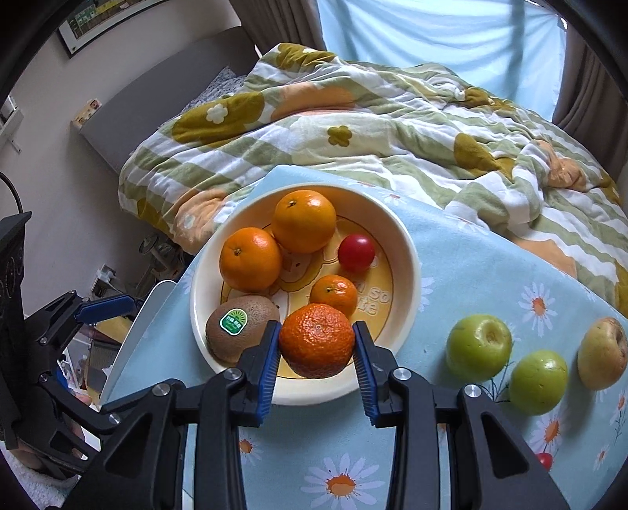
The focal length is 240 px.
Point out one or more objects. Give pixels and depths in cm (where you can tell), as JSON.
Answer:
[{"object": "rough mandarin", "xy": [316, 339], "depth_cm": 10.2}, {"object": "flowered quilt", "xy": [373, 130], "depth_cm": 52.7}, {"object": "yellowish pear", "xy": [602, 353]}, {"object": "stickered kiwi", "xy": [240, 326], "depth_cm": 16.9}, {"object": "cream plate", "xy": [408, 251], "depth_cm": 17.7}, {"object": "cherry tomato", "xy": [544, 459]}]

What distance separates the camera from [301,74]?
668mm

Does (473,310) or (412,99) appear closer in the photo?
(473,310)

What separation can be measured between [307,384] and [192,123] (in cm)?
84.7

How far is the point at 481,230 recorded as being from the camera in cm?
21.3

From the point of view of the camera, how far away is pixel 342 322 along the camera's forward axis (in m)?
0.111

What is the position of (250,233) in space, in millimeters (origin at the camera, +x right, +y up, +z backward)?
(-54, 29, -197)

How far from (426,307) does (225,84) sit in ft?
4.248

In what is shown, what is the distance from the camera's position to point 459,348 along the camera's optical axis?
0.442 ft

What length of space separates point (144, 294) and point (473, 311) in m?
1.503

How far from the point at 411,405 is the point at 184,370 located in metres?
0.229

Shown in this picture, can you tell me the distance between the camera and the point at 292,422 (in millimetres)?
169

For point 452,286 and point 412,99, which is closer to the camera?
point 452,286

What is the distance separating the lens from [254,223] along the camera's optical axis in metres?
0.246

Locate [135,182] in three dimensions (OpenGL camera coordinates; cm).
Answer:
(-66.3, 31.8, -67.0)

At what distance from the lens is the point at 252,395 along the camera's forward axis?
0.234 feet

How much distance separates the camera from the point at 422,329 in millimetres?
181
